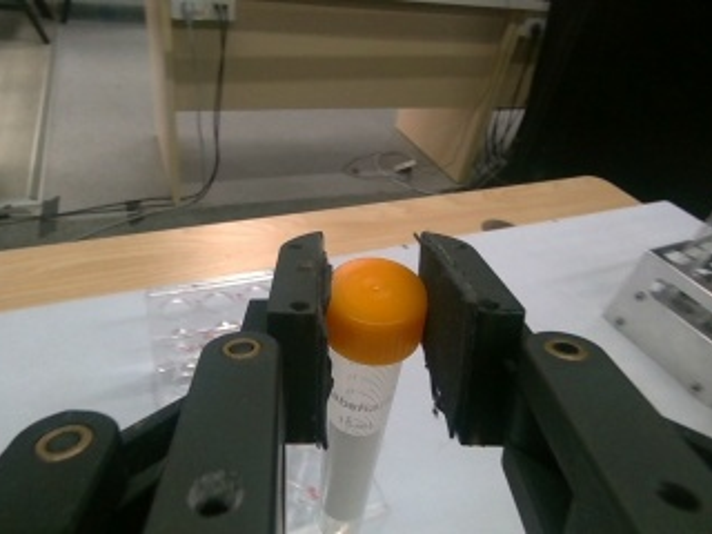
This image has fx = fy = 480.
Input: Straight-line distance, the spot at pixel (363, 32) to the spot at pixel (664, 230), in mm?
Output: approximately 1169mm
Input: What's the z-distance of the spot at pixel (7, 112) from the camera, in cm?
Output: approximately 192.3cm
